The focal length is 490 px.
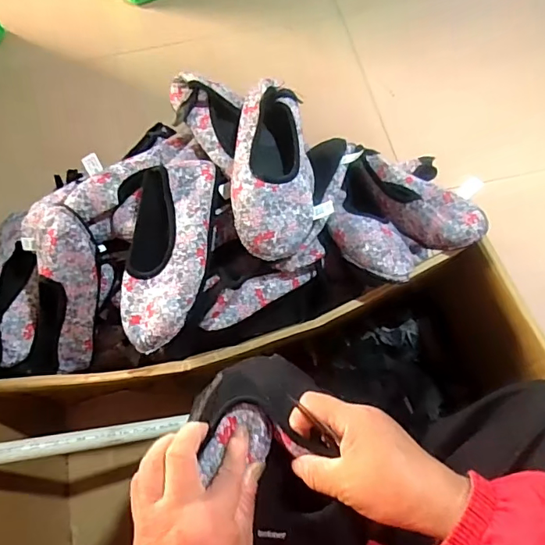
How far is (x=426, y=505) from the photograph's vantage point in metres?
0.315

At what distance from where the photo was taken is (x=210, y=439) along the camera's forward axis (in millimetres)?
390

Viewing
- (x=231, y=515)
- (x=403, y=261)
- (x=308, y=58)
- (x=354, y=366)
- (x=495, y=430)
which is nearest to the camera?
(x=231, y=515)

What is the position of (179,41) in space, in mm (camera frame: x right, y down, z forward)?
(-255, -635, 1359)

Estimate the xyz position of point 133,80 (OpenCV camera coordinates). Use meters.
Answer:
(-0.367, -0.510, 1.309)

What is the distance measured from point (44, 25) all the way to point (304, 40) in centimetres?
71.7

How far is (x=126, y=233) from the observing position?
2.214ft

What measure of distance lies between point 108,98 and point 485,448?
1.210 meters

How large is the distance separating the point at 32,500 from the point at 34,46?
1.123m

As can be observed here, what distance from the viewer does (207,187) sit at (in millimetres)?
636

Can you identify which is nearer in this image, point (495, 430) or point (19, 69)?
point (495, 430)

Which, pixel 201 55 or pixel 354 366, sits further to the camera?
pixel 201 55

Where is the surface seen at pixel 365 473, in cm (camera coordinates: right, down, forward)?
(6.3, 13.6, 33.4)

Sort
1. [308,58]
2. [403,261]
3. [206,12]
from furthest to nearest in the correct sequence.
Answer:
[206,12] → [308,58] → [403,261]

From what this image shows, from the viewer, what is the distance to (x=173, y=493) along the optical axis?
338mm

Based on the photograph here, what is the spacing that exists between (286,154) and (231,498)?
0.433 metres

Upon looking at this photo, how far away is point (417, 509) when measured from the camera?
0.316 m

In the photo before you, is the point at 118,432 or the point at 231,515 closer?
the point at 231,515

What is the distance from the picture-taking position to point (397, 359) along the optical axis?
2.643ft

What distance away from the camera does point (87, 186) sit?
2.204 ft

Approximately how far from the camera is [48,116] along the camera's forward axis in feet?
4.092

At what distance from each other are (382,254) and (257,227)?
0.158 m

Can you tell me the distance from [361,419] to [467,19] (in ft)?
4.825
